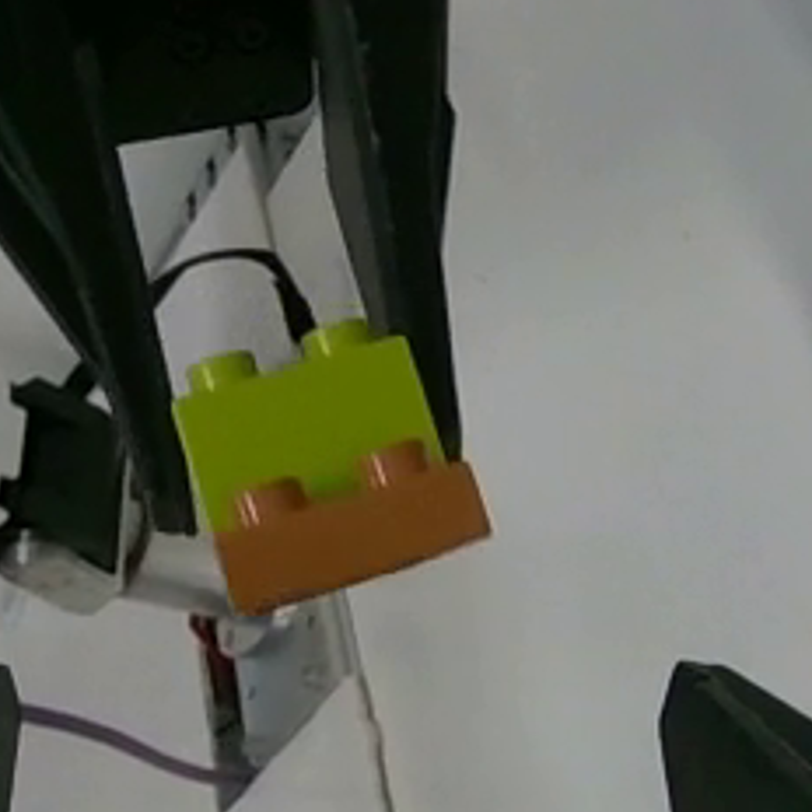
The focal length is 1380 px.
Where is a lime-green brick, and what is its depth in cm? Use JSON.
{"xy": [306, 421], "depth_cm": 17.5}
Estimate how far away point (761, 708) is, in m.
0.125
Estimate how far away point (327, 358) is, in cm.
17.7
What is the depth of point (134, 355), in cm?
18.4
